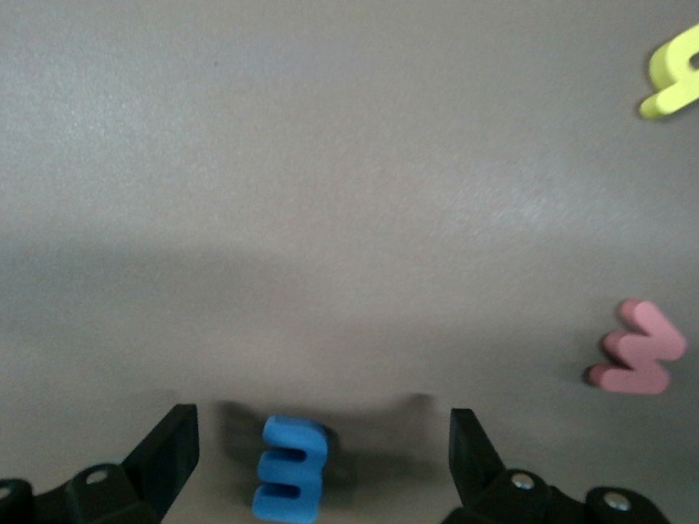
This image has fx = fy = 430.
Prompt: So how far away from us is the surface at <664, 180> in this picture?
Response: 16.0 cm

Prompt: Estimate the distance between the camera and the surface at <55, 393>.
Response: 15.7 cm

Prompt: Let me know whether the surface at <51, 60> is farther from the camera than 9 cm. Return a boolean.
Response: true

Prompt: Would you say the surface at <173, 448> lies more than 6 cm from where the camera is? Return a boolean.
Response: true

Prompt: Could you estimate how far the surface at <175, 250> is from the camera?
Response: 15.6 cm

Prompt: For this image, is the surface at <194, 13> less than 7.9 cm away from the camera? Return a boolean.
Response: false

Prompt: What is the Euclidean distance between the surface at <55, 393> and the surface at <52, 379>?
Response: 0.5 cm

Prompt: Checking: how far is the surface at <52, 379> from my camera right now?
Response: 15.6 cm

